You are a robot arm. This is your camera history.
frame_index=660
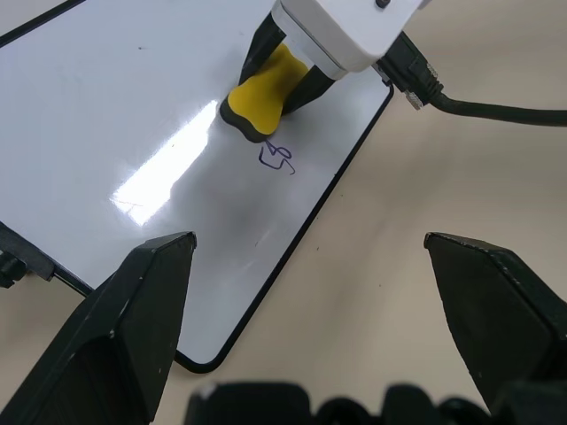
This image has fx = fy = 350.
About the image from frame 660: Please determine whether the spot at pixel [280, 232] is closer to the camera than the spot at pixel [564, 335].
no
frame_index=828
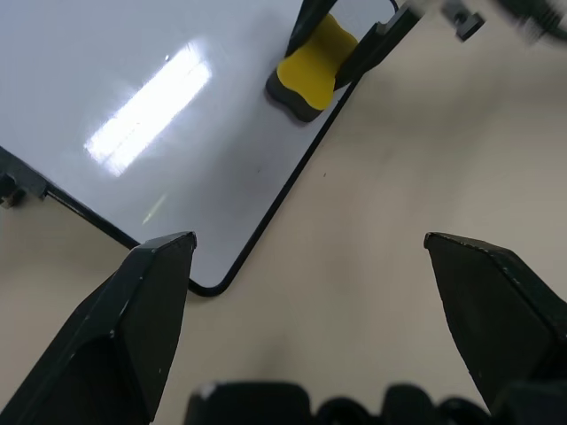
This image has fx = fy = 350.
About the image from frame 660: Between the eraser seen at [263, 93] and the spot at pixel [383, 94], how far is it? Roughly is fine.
Best guess: 11 centimeters.
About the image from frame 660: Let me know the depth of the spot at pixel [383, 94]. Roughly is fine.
It's 26 centimeters away.
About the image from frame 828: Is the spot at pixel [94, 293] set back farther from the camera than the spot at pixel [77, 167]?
no
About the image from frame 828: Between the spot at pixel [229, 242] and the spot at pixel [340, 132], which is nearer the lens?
the spot at pixel [229, 242]
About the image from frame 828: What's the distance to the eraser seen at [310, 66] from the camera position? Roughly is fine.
It's roughly 19 centimeters from the lens.
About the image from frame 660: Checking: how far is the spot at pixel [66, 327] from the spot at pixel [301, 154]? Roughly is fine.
It's about 18 centimeters.
